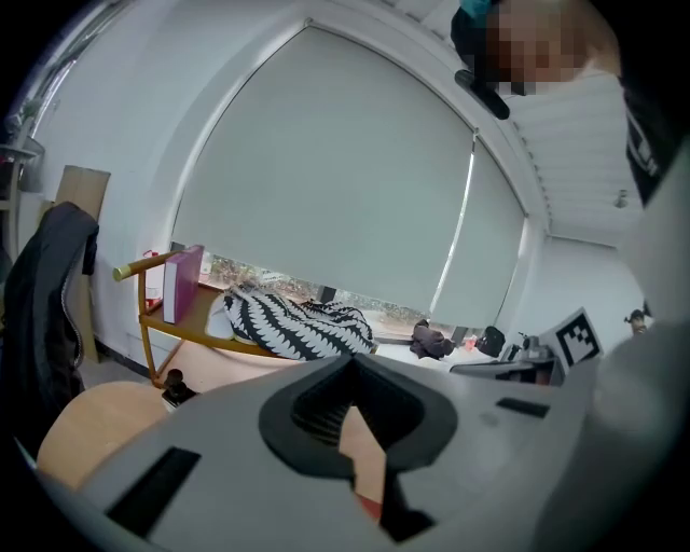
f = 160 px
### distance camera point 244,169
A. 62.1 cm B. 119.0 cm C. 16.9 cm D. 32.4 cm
A

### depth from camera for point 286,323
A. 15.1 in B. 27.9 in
A

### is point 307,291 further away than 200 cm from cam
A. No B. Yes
A

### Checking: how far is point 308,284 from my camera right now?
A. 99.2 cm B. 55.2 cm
A

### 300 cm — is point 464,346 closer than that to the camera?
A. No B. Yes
B

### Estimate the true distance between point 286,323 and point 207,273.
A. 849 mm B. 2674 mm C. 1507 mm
A

